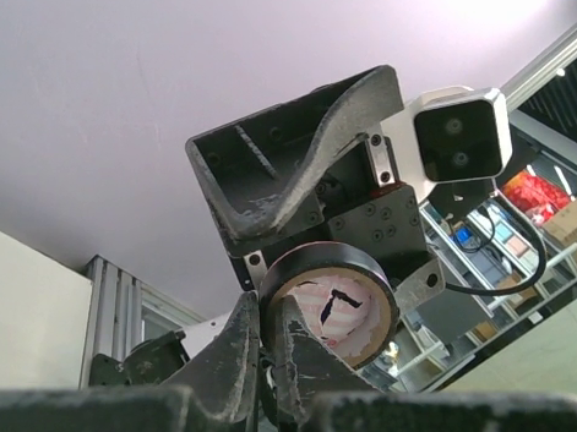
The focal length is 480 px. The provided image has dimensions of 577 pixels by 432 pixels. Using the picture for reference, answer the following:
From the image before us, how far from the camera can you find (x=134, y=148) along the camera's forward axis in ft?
2.323

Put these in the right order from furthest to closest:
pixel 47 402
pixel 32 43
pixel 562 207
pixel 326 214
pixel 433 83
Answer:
pixel 562 207 > pixel 433 83 > pixel 32 43 > pixel 326 214 > pixel 47 402

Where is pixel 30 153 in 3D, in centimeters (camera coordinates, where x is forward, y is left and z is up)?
(67.1, 36.8, 8.9)

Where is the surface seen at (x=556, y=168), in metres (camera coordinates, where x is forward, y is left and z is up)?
(3.847, -2.129, 0.376)

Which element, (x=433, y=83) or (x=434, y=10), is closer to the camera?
(x=434, y=10)

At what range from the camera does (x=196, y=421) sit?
1.47 inches

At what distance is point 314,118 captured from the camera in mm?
219

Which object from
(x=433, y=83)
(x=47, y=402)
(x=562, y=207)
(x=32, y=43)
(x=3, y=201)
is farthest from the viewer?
(x=562, y=207)

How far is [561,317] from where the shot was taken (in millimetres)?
3618

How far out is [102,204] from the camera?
0.744m

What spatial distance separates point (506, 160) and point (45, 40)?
1.909 feet

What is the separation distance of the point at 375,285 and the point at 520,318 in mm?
4081

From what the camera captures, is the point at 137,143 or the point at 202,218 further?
the point at 202,218

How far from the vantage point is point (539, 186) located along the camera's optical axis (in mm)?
3851

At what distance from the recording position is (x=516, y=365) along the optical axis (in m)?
3.711

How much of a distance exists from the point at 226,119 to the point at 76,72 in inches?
8.34

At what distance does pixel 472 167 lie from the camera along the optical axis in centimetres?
25.7

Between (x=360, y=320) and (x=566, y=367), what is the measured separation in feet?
13.704

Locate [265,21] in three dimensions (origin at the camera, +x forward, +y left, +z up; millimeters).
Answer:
(662, 32, 264)

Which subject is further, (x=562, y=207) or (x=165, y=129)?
(x=562, y=207)

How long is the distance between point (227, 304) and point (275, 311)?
810 millimetres

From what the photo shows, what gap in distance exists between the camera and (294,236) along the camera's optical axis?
245 mm

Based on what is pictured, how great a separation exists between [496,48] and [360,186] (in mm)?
645
